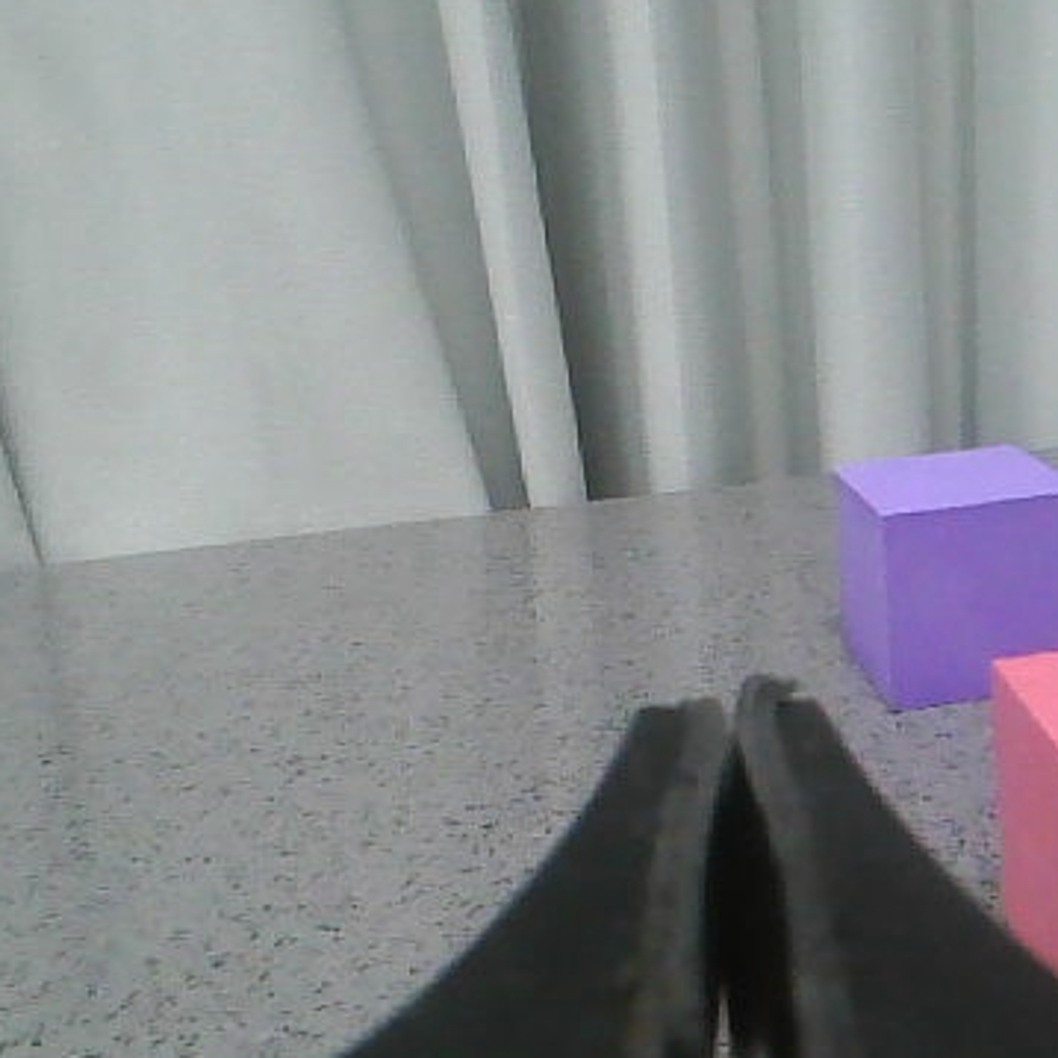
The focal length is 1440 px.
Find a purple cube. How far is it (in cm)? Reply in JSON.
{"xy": [962, 543], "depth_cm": 41.0}
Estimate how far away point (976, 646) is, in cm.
41.9
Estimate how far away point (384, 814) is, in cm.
38.4
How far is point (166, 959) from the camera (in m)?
0.326
